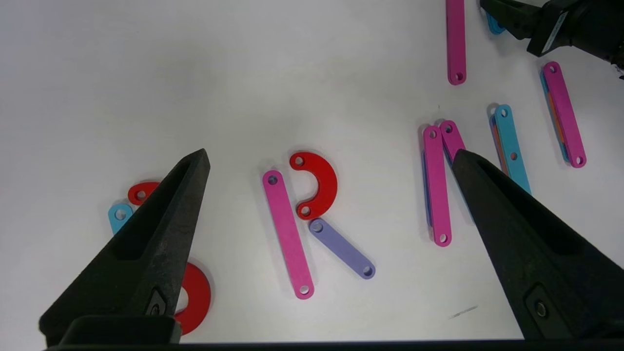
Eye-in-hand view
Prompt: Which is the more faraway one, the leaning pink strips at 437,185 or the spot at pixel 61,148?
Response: The leaning pink strips at 437,185.

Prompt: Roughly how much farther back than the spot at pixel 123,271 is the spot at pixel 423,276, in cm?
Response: 27.1 cm.

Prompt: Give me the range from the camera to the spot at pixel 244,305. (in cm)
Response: 31.0 cm.

